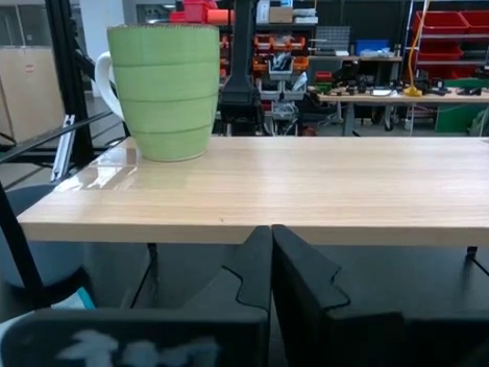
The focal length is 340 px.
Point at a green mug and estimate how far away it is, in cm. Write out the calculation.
Location: (164, 58)
Edges: (154, 159), (158, 25)
Span in the image = sqrt((158 - 154)**2 + (159 - 25)**2) = 134 px
Actual span ~ 10.6 cm
Distance = focal length * actual span / span in the image = 340 * 10.6 / 134 = 26.9 cm
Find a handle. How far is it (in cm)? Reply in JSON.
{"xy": [105, 84], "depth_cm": 31.2}
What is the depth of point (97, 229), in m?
0.194
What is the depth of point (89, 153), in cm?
77.0
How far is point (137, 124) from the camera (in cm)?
27.9
